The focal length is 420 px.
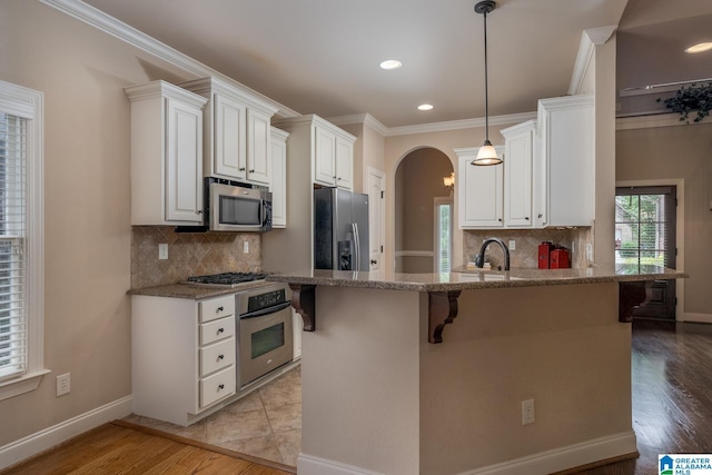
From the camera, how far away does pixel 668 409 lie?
2883 mm

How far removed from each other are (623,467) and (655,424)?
745 mm

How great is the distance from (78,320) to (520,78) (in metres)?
4.00

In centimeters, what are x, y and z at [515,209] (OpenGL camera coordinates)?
(173, 30, -451)

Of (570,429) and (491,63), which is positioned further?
(491,63)

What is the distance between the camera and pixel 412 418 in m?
1.85

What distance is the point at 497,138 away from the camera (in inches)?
201

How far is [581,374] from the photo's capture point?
2.18 metres

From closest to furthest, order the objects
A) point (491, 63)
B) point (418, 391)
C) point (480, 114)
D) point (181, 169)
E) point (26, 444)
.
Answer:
1. point (418, 391)
2. point (26, 444)
3. point (181, 169)
4. point (491, 63)
5. point (480, 114)

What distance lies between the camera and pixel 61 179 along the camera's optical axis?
249 centimetres

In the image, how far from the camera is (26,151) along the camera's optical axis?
7.61 ft

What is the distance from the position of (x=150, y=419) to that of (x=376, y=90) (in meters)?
3.39

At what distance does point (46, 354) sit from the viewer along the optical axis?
7.89ft

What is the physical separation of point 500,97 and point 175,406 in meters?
4.08

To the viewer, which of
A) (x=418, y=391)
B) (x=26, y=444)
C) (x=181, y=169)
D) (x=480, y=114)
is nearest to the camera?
(x=418, y=391)

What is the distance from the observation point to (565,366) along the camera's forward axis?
2.15 meters

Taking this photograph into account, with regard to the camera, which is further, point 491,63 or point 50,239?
point 491,63

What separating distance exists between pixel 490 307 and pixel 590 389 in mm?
783

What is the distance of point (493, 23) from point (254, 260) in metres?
2.91

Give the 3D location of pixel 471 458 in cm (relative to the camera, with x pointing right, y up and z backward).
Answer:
(54, -104, -195)

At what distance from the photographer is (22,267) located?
7.59 feet

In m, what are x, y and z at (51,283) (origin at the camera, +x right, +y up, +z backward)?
(-1.78, -0.27, -2.43)

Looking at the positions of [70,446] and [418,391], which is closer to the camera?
[418,391]
